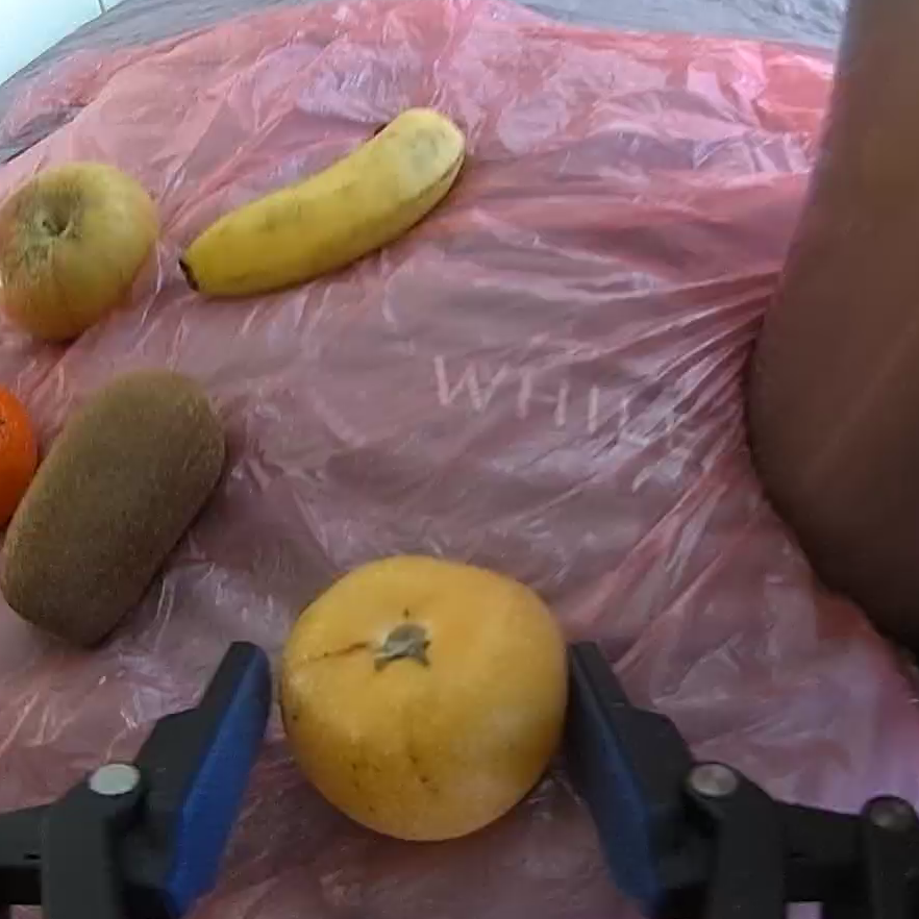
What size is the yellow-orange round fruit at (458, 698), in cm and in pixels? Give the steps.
True span ~ 4.7 cm
Opposite edges: (280, 698), (566, 698)
Apparent span = 566 - 280 = 286 px
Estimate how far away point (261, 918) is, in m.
0.10
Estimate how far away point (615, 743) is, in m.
0.09
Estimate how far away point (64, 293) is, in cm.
18.5
